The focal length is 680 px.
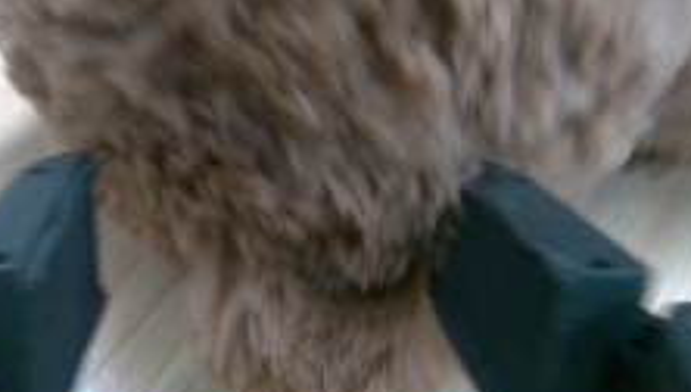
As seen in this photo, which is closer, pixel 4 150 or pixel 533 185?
pixel 533 185

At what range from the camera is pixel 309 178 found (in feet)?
0.32

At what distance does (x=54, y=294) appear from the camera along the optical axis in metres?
0.08

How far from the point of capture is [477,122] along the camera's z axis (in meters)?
0.10

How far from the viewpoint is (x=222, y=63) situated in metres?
0.09

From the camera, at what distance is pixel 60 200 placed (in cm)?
8.6

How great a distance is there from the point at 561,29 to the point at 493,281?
1.48 inches

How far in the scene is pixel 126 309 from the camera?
0.511ft

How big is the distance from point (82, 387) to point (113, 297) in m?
0.02

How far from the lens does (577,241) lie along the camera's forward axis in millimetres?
86

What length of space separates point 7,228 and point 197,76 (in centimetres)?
3.3

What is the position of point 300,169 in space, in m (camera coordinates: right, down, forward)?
(-0.007, -0.004, 0.096)

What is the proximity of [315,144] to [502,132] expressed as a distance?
0.03 meters

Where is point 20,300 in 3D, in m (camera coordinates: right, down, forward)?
(-0.036, 0.012, 0.070)

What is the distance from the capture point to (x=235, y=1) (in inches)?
3.45

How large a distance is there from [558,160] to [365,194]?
36 millimetres

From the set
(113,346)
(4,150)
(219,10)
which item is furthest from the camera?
(4,150)

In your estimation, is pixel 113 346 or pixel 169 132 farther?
pixel 113 346

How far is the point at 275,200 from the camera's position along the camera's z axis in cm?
9.8

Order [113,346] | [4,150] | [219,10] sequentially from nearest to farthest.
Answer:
[219,10], [113,346], [4,150]

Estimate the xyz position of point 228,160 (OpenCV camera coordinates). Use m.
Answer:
(-0.017, -0.005, 0.097)

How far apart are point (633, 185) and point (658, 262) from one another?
1.08 inches

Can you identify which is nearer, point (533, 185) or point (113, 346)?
point (533, 185)
